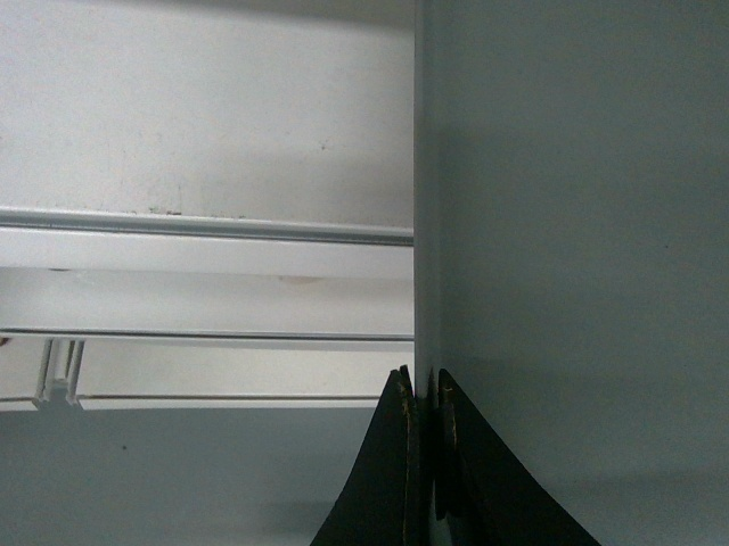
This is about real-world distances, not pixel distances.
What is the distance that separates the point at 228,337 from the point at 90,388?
13.55 inches

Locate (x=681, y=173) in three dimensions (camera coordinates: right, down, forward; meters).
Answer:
(0.091, -0.032, 0.136)

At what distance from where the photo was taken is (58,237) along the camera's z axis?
0.214 meters

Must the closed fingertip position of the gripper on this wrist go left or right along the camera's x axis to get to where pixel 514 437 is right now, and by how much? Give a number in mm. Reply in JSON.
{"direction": "right", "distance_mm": 22}

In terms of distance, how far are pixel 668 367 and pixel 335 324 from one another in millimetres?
420

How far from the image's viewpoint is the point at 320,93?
0.252 meters

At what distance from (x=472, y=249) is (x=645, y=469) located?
0.066 meters

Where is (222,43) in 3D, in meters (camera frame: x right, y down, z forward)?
(-0.085, -0.133, 0.255)

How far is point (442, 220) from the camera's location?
0.117m

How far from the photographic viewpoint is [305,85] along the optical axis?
0.253 meters

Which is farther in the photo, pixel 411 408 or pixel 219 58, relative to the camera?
pixel 219 58

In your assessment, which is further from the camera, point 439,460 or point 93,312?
point 93,312

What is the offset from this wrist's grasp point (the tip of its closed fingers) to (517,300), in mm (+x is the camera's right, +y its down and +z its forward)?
(26, -18, 13)

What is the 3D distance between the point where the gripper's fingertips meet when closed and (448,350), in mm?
11

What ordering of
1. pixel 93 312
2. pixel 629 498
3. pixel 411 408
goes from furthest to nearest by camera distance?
pixel 93 312 → pixel 629 498 → pixel 411 408

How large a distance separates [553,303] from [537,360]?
0.052 ft

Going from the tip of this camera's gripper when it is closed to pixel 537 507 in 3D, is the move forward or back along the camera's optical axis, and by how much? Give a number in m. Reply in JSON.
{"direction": "back", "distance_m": 0.037}

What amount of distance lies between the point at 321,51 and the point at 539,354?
8.81 inches

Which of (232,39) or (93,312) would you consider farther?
(93,312)

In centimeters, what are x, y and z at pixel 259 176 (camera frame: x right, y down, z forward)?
(-5.9, -5.3, 23.4)

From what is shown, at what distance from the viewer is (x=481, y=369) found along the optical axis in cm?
10.4

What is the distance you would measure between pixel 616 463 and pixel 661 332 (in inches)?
1.46

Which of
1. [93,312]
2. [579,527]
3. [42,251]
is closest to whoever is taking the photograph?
[579,527]

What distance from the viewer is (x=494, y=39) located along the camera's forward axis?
0.135 meters

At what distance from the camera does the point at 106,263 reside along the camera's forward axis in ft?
0.743

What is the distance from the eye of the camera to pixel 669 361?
0.385ft

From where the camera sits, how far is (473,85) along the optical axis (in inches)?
5.13
